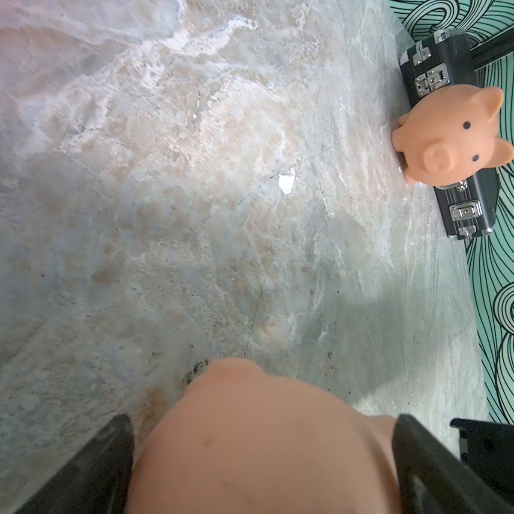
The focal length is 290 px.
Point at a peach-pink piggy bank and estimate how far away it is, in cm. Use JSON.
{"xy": [449, 141], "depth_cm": 32.4}
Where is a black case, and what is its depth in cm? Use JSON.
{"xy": [434, 65], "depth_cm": 40.6}
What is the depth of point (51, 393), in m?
0.104
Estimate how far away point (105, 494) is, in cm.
7.9
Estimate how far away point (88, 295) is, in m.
0.116
